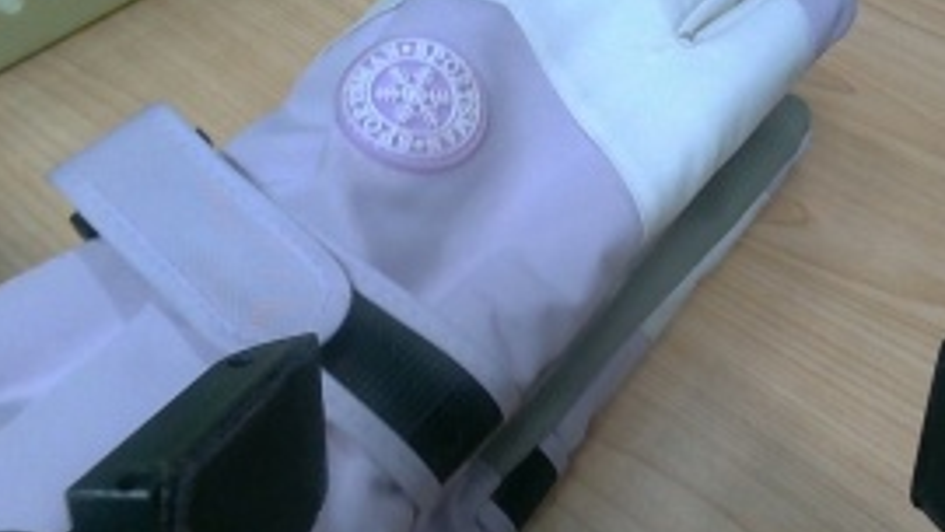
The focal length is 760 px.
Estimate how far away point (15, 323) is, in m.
0.144
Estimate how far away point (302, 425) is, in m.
0.087
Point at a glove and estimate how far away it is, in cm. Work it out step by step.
Pixel: (425, 218)
Edge pixels: (157, 110), (528, 392)
Size in pixels = √((528 - 157)² + (392 - 110)²) = 466 px
Actual size ≈ 9.2 cm
Distance = focal length · actual size / size in pixels = 760 · 9.2 / 466 = 15.0 cm
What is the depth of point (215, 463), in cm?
6.8
